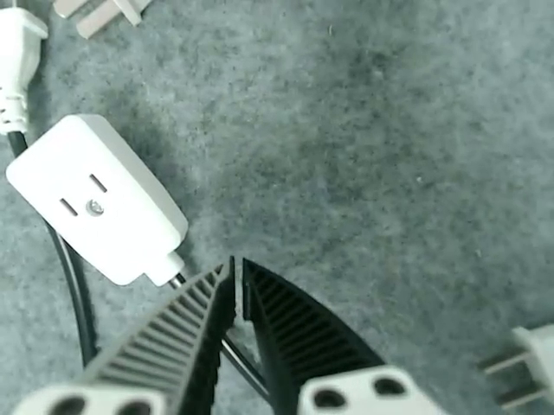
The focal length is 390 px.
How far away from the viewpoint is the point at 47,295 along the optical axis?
0.145 m

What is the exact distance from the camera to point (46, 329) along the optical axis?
14.6 cm

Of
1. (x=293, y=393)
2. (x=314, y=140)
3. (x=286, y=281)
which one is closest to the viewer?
(x=293, y=393)

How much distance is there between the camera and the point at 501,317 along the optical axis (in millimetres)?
130

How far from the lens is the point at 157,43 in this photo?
0.443ft

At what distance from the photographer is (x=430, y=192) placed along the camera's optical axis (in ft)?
0.426

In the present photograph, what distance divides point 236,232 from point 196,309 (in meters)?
0.042

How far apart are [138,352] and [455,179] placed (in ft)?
0.352

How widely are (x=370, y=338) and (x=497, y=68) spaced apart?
98mm

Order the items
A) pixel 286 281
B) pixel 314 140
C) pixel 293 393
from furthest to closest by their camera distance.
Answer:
pixel 314 140
pixel 286 281
pixel 293 393

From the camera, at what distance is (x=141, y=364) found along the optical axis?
0.082 metres

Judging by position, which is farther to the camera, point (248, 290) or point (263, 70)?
point (263, 70)

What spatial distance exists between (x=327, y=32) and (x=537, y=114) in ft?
0.237

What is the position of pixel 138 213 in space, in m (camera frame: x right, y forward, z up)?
(-0.041, 0.118, -0.002)

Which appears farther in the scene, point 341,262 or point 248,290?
point 341,262

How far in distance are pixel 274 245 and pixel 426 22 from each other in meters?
0.088

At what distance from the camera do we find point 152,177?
0.425ft

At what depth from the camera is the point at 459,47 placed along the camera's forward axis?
126mm

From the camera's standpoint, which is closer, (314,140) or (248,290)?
(248,290)

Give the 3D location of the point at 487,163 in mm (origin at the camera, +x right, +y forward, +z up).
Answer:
(69, 128, 15)

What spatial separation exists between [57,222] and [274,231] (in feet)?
0.222

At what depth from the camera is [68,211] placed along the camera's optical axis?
0.384 feet

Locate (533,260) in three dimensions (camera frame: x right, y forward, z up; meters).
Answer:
(0.084, 0.128, -0.017)
